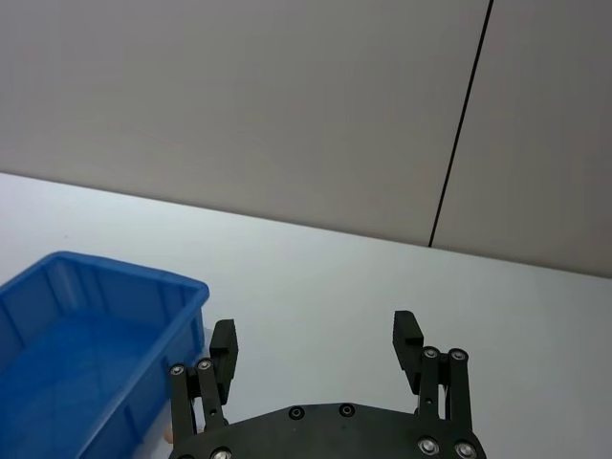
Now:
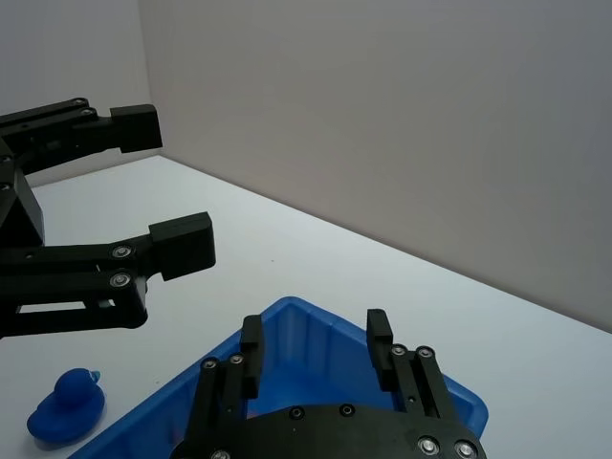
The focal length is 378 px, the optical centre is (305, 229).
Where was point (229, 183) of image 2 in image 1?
[19, 175]
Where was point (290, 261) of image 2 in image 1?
[84, 233]
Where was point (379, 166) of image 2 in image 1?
[153, 136]
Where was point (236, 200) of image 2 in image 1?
[26, 190]
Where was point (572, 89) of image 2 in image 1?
[267, 54]
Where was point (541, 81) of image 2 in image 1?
[247, 50]
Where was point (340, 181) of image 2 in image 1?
[126, 154]
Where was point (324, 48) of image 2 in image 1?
[73, 30]
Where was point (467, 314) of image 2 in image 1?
[239, 242]
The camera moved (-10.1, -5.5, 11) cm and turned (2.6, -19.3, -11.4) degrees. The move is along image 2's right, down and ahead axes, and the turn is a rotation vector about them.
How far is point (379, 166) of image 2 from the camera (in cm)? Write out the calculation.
In image 1: (153, 136)
Lens distortion: small
Without the rotation = (153, 136) rotated by (-2.6, 19.3, 11.4) degrees = (306, 145)
Shift in x = 306 - 379 = -73 px
Pixels from centre = 306 - 305 = 1 px
Depth = (focal length * move right - pixels from centre * move ahead) / shift = (378 * (-10.1) - 1 * 11) / (-73) = (-3817.8 - 11) / (-73) = -3828.8 / (-73) = 52.4 cm
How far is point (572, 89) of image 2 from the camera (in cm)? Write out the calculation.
In image 1: (267, 54)
Lens distortion: small
Without the rotation = (267, 54) rotated by (-2.6, 19.3, 11.4) degrees = (430, 77)
Shift in x = 430 - 572 = -142 px
Pixels from centre = 430 - 305 = 125 px
Depth = (focal length * move right - pixels from centre * move ahead) / shift = (378 * (-10.1) - 125 * 11) / (-142) = (-3817.8 - 1375) / (-142) = -5192.8 / (-142) = 36.6 cm
